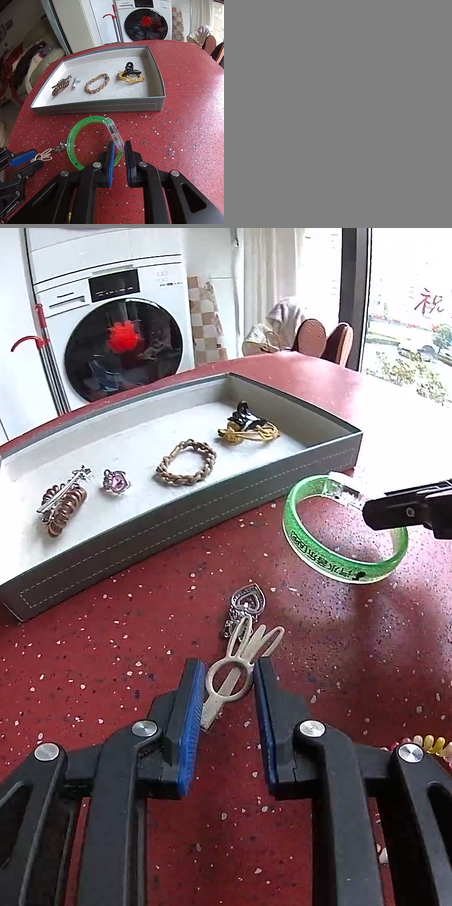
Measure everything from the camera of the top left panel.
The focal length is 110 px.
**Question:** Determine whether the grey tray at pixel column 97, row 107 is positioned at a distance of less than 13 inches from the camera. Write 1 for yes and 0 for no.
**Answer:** 1

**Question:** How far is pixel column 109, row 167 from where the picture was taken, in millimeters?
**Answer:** ~75 millimeters

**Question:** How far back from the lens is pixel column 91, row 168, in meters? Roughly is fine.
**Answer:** ~0.07 meters

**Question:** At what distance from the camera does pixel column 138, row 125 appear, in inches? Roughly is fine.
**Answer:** ~6 inches

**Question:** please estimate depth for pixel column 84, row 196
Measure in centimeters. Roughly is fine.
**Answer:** ~5 centimeters

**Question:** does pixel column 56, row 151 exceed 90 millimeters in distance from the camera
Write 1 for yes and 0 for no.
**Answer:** 1

